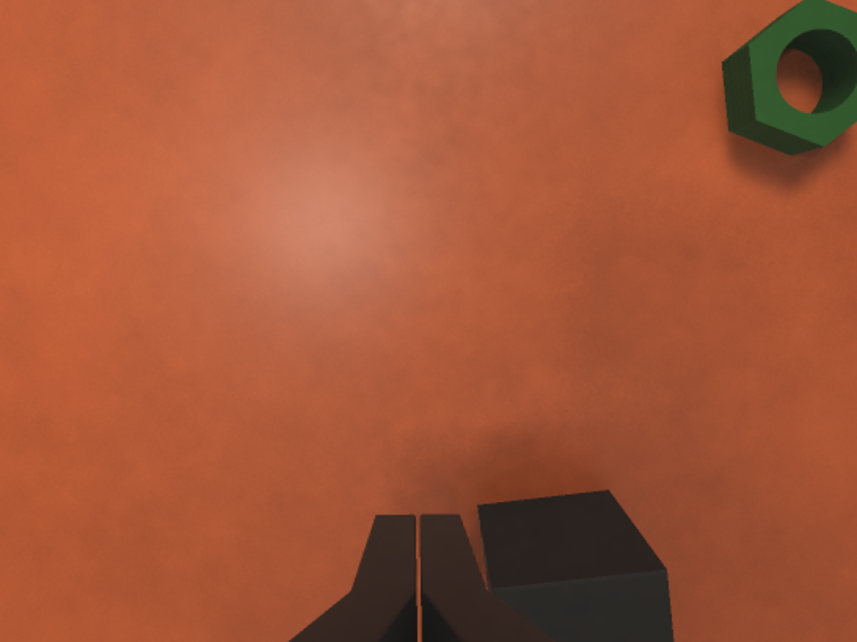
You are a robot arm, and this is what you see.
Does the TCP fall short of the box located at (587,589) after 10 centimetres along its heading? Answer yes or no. No
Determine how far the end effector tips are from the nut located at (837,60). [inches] The nut located at (837,60) is located 8.1 inches from the end effector's fingertips.
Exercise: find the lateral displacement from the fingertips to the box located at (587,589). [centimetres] Laterally, the box located at (587,589) lies away from the gripper tips by 4.6 centimetres right.
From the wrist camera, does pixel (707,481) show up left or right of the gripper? To center on pixel (707,481), the arm must translate right.
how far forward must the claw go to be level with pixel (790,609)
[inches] For the fingertips to be even with pixel (790,609), the arm must advance 4.8 inches.
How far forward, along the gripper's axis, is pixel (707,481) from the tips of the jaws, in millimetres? Pixel (707,481) lies ahead of the gripper tips, along the gripper axis, by 123 millimetres.
